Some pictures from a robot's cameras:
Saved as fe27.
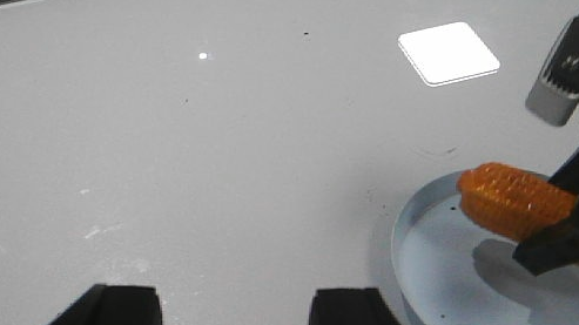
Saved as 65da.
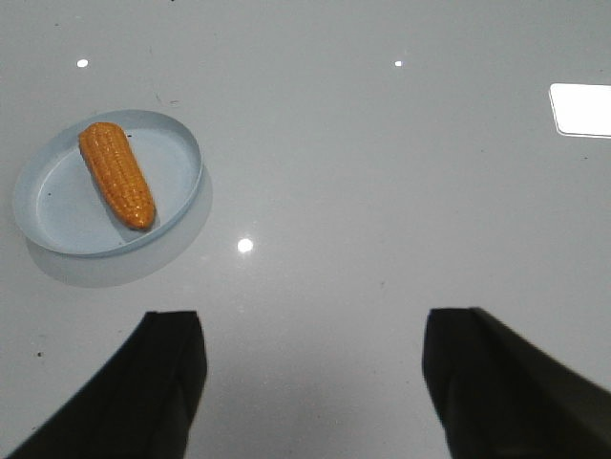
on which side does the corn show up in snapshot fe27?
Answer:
Right
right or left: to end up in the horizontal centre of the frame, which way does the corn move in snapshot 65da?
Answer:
Right
